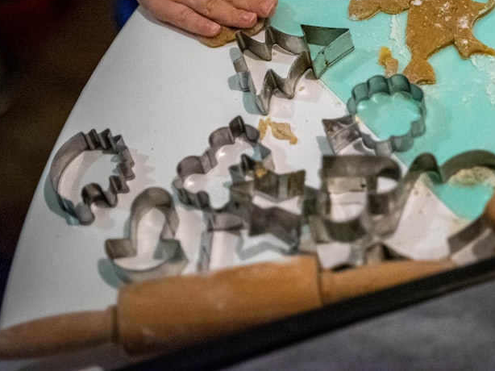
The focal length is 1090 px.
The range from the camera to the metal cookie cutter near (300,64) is 68.8 cm.
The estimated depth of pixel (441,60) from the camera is 69.5 cm.
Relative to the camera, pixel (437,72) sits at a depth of 68.8 cm.
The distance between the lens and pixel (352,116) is 66.3 cm.
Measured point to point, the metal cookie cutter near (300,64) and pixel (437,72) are 8.7 cm apart.
